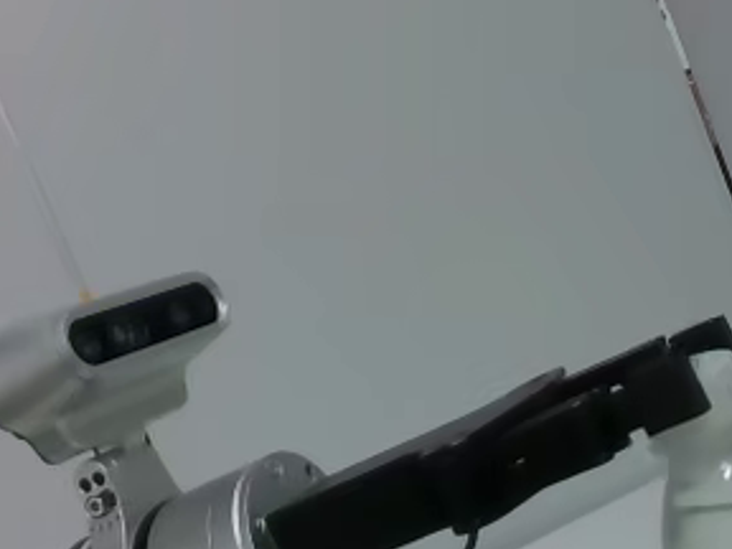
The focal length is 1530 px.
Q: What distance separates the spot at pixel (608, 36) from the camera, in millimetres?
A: 977 millimetres from the camera.
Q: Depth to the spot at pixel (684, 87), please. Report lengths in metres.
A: It's 0.992 metres away.
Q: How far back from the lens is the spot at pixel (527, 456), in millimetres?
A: Around 445 millimetres.
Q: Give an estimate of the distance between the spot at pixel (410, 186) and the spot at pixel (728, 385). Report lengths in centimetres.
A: About 54.0 centimetres.
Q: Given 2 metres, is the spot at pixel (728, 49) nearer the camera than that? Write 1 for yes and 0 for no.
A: 1
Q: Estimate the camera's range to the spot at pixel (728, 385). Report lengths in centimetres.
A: Looks like 42.4 centimetres.
